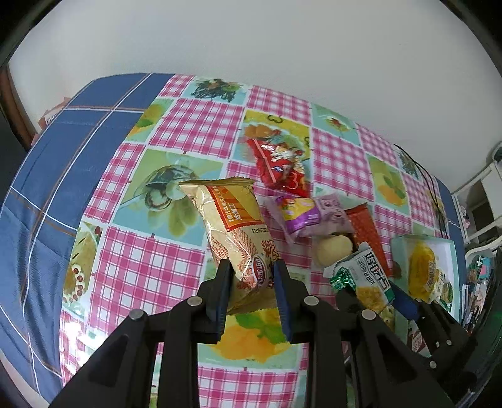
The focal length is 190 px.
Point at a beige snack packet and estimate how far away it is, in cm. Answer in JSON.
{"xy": [239, 237], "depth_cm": 10.8}
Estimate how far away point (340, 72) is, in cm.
27.5
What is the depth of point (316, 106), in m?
0.346
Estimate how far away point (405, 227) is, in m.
0.281
